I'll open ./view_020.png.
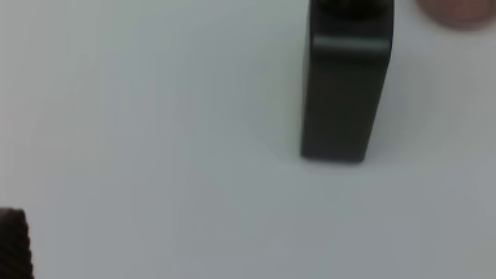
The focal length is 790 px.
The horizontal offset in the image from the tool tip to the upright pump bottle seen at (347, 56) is 3cm right.
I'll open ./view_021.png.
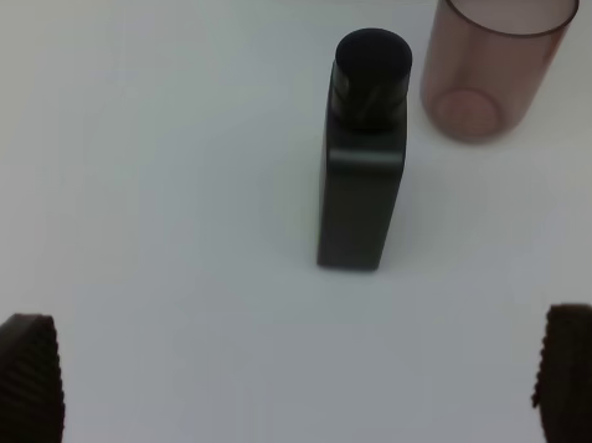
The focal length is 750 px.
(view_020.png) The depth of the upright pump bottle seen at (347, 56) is 32cm.
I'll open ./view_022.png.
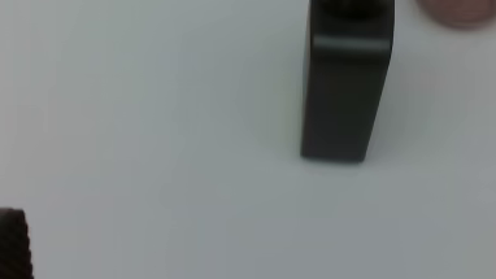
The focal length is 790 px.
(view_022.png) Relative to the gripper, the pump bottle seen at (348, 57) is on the right.
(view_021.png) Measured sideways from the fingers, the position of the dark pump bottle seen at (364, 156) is 3cm right.
